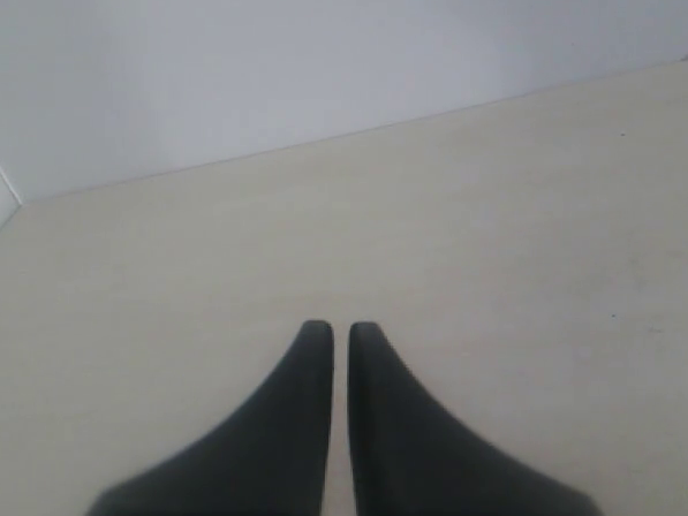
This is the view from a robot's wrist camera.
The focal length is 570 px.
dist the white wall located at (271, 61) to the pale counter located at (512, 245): 0.34 m.
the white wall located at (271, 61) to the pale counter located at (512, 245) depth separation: 0.18 m.
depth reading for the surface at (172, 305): 0.47 m.
